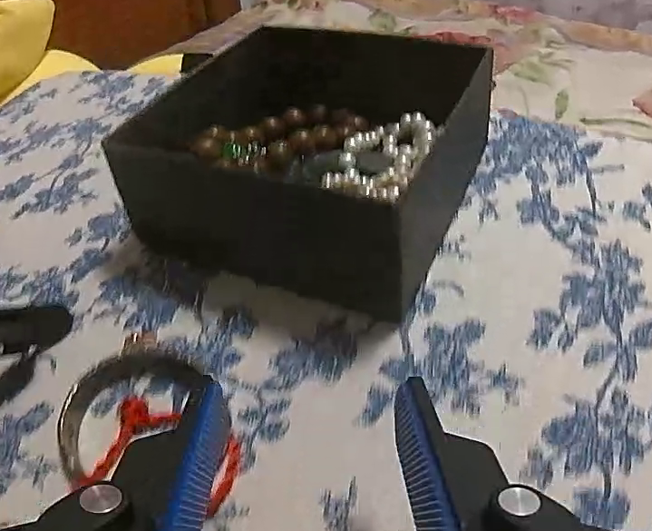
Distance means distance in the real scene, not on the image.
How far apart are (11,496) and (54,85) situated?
1.220ft

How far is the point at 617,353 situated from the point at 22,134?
39.4 cm

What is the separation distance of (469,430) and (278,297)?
0.090 m

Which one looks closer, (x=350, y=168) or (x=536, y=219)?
(x=536, y=219)

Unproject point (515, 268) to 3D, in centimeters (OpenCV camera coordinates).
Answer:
(7.6, 0.1, 21.5)

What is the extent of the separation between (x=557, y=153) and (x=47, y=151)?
0.311m

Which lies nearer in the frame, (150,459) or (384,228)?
(150,459)

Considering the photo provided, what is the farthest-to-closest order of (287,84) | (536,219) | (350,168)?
(287,84) > (350,168) > (536,219)

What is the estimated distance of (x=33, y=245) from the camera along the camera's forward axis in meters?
0.261

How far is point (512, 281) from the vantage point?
21.0 cm

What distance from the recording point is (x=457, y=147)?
0.691 ft

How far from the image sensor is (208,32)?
1192 millimetres

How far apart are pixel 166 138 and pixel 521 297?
167 mm

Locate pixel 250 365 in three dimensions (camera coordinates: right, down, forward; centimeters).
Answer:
(-2.7, 3.5, 19.5)

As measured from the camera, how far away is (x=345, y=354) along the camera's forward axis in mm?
194

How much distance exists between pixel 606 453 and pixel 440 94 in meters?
0.181

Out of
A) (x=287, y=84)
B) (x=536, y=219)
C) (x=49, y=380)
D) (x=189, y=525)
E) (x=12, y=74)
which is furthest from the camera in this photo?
(x=12, y=74)

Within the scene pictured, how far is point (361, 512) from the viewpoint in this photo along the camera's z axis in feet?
0.497

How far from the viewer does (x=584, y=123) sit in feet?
2.765

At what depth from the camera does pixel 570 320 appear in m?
0.193

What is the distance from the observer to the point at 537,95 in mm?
923

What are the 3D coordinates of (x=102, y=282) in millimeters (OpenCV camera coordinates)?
(-98, 8, 234)

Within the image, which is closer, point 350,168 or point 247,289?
point 247,289
